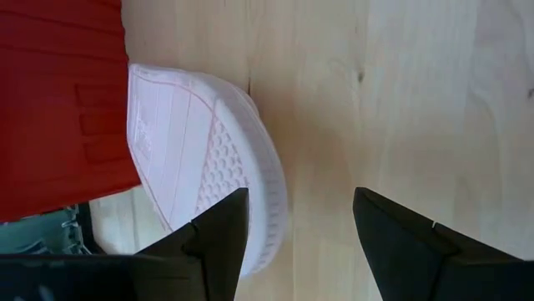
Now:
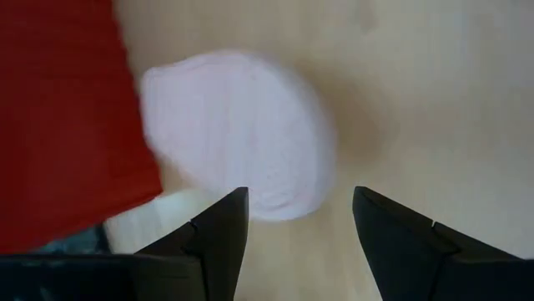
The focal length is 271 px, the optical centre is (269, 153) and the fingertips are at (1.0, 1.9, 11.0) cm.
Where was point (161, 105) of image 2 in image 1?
[137, 107]
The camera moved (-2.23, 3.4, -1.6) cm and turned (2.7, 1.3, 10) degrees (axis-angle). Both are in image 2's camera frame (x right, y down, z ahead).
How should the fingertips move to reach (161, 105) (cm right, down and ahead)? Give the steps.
In image 1: (137, 107)
Lens distortion: small
Without the rotation = (137, 107) rotated by (-2.7, -1.3, -10) degrees = (125, 144)
Parallax in y = 144 − 105 = 39 px
Pixels from centre = 144 − 153 = -9 px
Depth = (focal length × move down − pixels from centre × move ahead) / parallax = (271 × 3.4 − (-9) × (-1.6)) / 39 = (921.4 − 14.4) / 39 = 907 / 39 = 23.3 cm
Right of the camera = (x − centre x) × depth / focal length = (161 − 269) × 23.3 / 271 = -9.3 cm
Down from the camera = (y − centre y) × depth / focal length = (105 − 153) × 23.3 / 271 = -4.1 cm
Offset = (right, down, depth) − fingertips = (-9.3, -4.1, 23.3) − (1.0, 1.9, 11.0) = (-10.3, -6.0, 12.3) cm
Would closing now pinch that exact spot? no
